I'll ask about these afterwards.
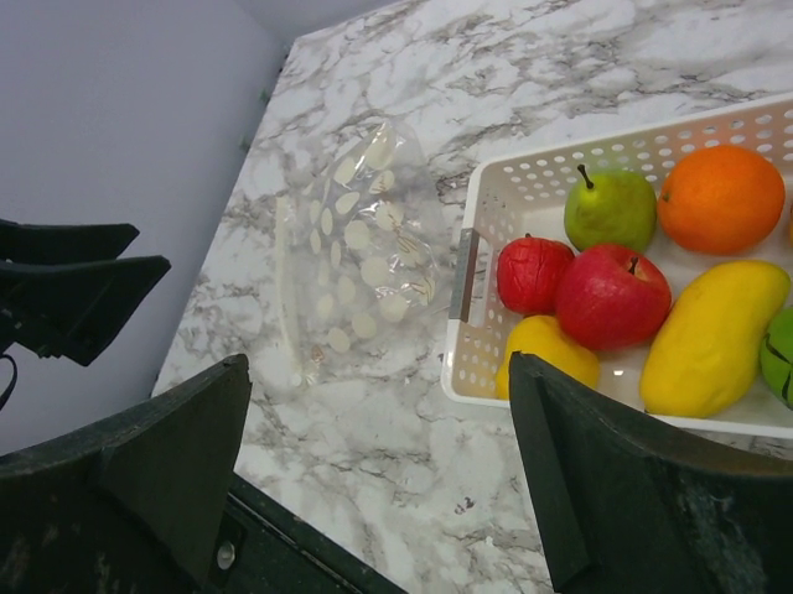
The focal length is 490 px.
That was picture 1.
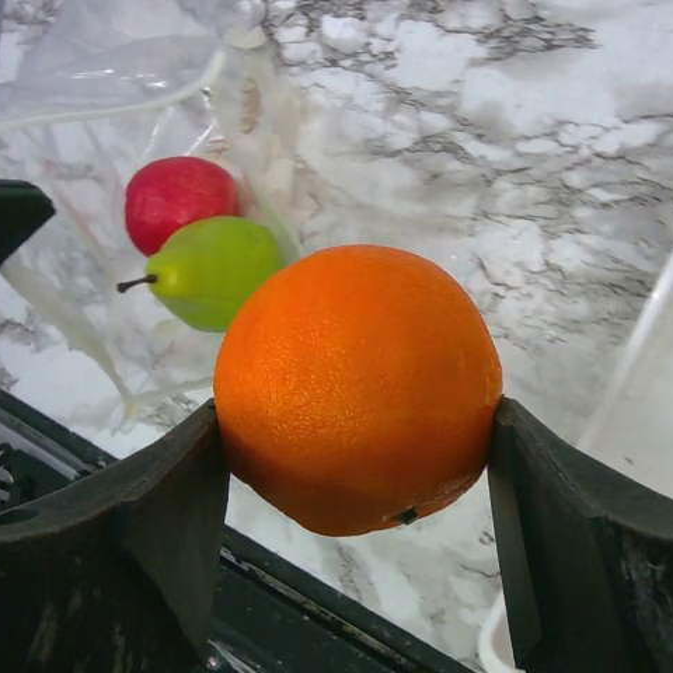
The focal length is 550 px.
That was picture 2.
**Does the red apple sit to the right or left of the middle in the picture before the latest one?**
Right

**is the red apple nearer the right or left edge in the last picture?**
Left

